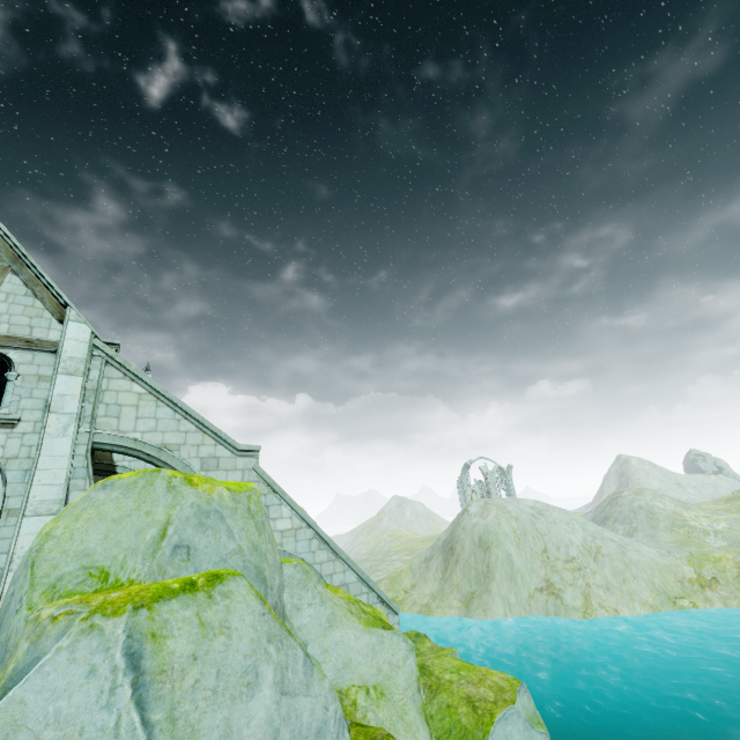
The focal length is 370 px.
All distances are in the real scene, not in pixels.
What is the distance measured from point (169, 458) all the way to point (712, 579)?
3796 cm

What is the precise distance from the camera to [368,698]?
8133mm

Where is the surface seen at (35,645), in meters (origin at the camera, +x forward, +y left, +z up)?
(3.10, 2.80, -2.31)

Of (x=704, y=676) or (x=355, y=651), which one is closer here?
(x=355, y=651)

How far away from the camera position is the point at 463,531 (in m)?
35.2

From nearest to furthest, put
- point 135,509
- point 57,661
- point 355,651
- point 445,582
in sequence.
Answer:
point 57,661, point 135,509, point 355,651, point 445,582

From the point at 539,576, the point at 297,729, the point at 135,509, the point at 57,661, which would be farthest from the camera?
the point at 539,576

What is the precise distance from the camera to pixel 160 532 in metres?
4.84

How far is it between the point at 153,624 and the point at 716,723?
31.2m

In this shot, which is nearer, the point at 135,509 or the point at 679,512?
the point at 135,509

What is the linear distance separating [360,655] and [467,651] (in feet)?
80.6

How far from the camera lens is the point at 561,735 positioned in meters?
21.0

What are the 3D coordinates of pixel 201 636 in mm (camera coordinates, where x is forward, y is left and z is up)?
(3562, 1620, -2566)

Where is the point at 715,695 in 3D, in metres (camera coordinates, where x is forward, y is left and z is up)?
(21.11, -19.69, -18.57)

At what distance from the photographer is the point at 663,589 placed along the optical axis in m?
27.9

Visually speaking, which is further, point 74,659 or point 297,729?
point 297,729

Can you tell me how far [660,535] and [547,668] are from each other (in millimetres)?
17409

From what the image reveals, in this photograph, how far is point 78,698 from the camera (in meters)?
2.93

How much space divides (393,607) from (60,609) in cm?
1184

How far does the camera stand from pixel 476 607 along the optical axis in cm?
3019

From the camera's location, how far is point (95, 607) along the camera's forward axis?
332 centimetres

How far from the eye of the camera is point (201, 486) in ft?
18.5

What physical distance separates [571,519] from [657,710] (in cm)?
1393
